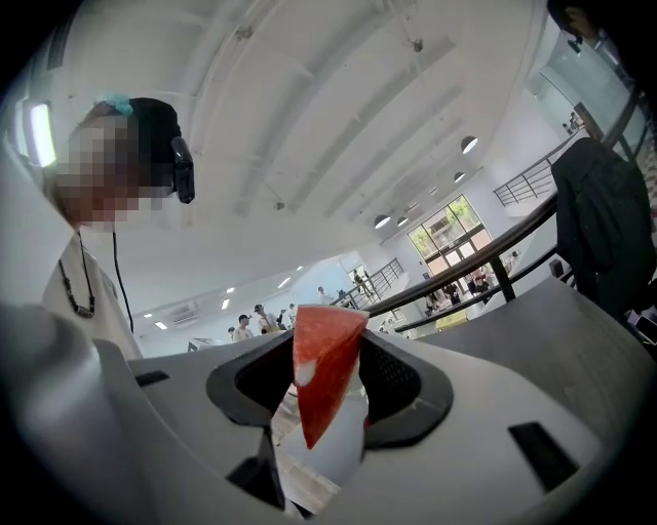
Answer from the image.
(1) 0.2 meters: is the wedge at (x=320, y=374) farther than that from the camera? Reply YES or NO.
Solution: NO.
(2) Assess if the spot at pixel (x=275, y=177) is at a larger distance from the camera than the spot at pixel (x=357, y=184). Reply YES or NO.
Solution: NO.
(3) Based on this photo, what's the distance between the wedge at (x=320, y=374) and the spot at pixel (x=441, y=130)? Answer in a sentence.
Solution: The 3D distance between the wedge at (x=320, y=374) and the spot at pixel (x=441, y=130) comes to 5.87 meters.
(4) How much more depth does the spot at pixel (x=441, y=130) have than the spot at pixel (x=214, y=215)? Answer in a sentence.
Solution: Taking the spot at pixel (x=214, y=215) as the reference, the spot at pixel (x=441, y=130) is farther away by 0.50 meters.
